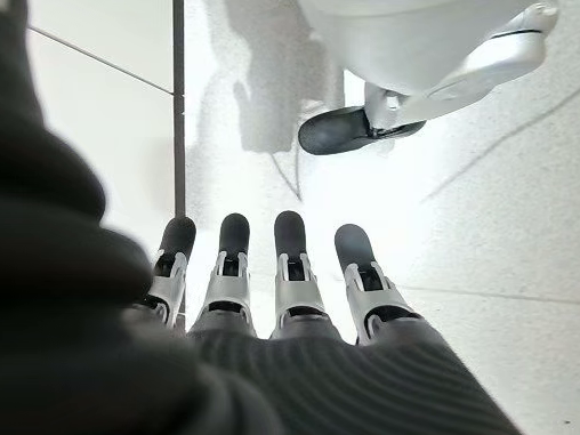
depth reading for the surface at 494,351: 0.554 m.
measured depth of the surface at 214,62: 0.539 m.
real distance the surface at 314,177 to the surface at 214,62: 0.245 m.
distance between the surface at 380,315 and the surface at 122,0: 0.413 m.
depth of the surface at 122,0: 0.344 m.
